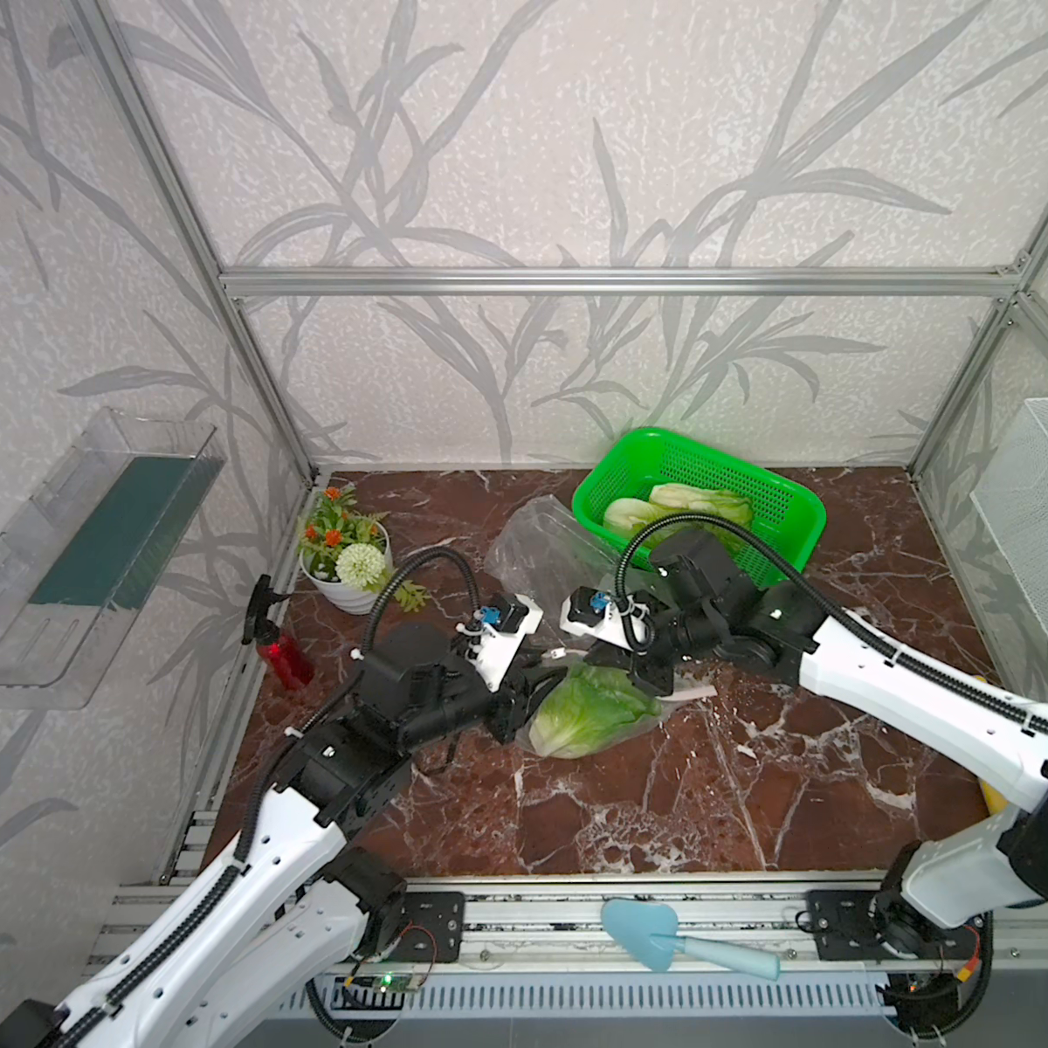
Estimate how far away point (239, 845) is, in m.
0.473
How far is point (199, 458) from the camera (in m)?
0.738
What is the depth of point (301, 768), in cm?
51.7
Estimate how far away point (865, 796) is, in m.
0.851
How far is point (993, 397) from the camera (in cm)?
106.1
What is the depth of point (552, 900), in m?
0.780
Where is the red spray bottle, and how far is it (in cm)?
(293, 668), 91.6 cm
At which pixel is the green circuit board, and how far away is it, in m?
(382, 982), 0.716 m
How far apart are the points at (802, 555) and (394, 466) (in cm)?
76.8
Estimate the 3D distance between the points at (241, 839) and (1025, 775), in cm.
55.6
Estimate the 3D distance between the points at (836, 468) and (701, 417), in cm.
29.1
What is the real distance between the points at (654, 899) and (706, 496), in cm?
59.5
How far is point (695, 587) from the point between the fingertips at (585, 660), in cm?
20.2
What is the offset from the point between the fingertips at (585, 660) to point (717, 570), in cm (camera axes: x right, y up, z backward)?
12.0, 11.4, 15.5
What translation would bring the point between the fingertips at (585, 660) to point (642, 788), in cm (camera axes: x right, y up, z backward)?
7.6, -19.5, -11.9
